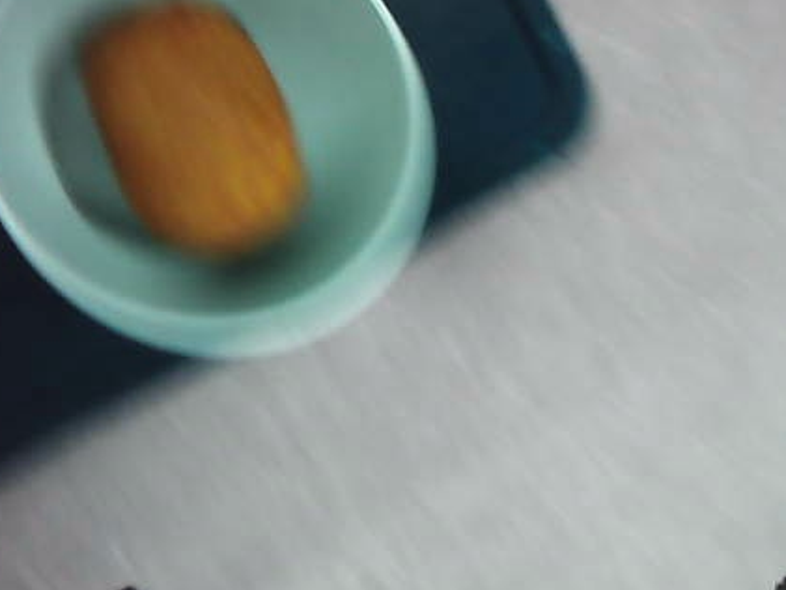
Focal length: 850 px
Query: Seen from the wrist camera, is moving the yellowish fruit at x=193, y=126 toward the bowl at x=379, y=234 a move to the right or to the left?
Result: right
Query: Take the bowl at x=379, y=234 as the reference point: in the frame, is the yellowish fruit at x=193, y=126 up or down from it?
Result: up
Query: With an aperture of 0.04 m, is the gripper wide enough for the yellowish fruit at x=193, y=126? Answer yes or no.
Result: no
